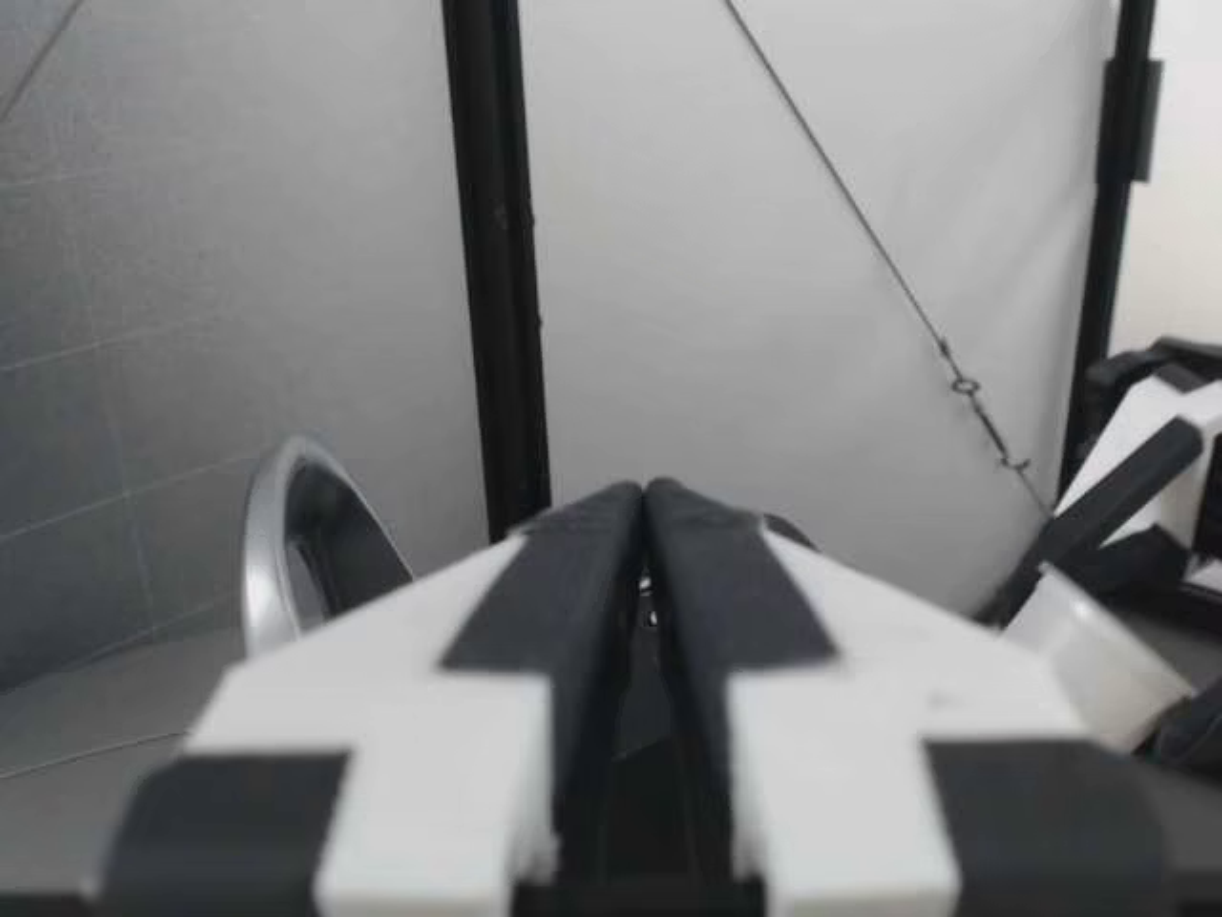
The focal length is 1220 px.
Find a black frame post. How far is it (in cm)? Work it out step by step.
Pixel: (493, 270)
Endpoints: (467, 271), (535, 266)
Size in the image = sqrt((535 - 467)^2 + (271 - 266)^2) = 68 px
Physical size: about 2.6 cm
Distance = focal length * physical size / size in the image = 1220 * 2.6 / 68 = 46.6 cm
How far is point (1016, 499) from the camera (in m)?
0.804
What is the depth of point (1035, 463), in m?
0.809
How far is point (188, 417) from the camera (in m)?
0.382
